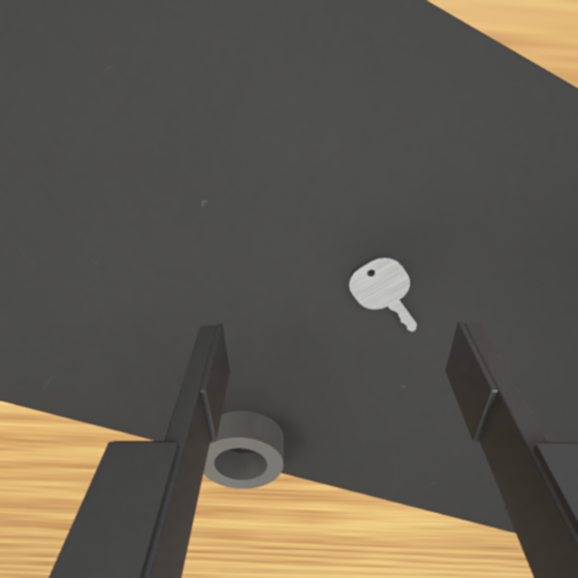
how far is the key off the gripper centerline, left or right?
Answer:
Right 1.1 in.
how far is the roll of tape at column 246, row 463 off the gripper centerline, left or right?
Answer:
Left 1.8 in.
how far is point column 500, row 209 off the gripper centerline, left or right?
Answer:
Right 2.9 in.
